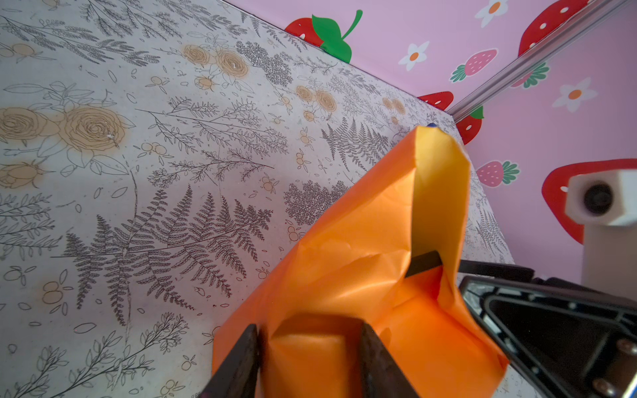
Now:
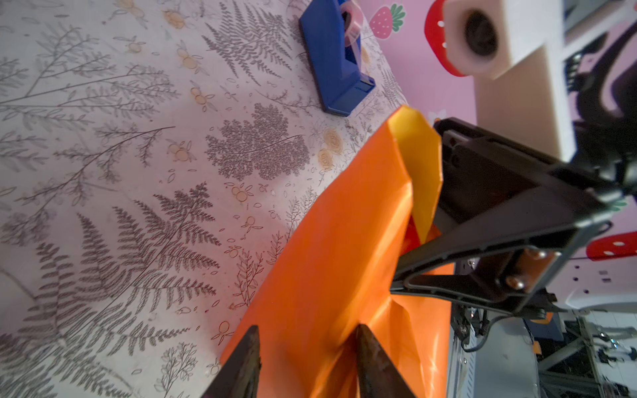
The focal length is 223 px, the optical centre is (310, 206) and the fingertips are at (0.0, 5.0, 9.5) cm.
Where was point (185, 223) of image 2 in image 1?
[242, 229]
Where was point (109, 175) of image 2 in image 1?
[219, 175]
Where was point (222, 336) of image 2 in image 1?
[211, 339]
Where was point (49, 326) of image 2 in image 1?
[128, 237]
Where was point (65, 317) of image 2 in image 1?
[138, 237]
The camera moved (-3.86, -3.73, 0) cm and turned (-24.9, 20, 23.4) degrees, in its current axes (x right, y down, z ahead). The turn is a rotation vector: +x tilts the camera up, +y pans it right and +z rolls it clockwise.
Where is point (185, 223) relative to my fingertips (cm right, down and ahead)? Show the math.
Match in image 1: (242, 229)
Lens distortion: small
Without the rotation = (242, 229) rotated by (24.9, -20, -23.4) degrees = (138, 176)
Parallax in x = 138 - 185 = -47 px
Pixels from centre = 138 - 310 = -172 px
Depth = (focal length × move right - pixels from centre × move ahead) / parallax = (223 × (-3.86) - (-172) × 0) / (-47) = (-860.78 - 0) / (-47) = -860.78 / (-47) = 18.3 cm
Right of the camera = (x - centre x) × depth / focal length = (185 - 310) × 18.3 / 223 = -10.3 cm
Down from the camera = (y - centre y) × depth / focal length = (223 - 206) × 18.3 / 223 = 1.4 cm
Offset = (right, down, depth) - fingertips = (-10.3, 1.4, 18.3) - (0.0, 5.0, 9.5) = (-10.3, -3.6, 8.8) cm
Would the fingertips close on that exact spot? no
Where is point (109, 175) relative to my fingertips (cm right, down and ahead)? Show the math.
Match in image 1: (219, 175)
Lens distortion: small
Without the rotation = (219, 175) rotated by (24.9, -20, -23.4) degrees = (51, 120)
Parallax in x = 51 - 109 = -58 px
Pixels from centre = 51 - 310 = -259 px
Depth = (focal length × move right - pixels from centre × move ahead) / parallax = (223 × (-3.86) - (-259) × 0) / (-58) = (-860.78 - 0) / (-58) = -860.78 / (-58) = 14.8 cm
Right of the camera = (x - centre x) × depth / focal length = (109 - 310) × 14.8 / 223 = -13.3 cm
Down from the camera = (y - centre y) × depth / focal length = (175 - 206) × 14.8 / 223 = -2.1 cm
Offset = (right, down, depth) - fingertips = (-13.3, -2.1, 14.8) - (0.0, 5.0, 9.5) = (-13.3, -7.1, 5.3) cm
Would the fingertips close on that exact spot? no
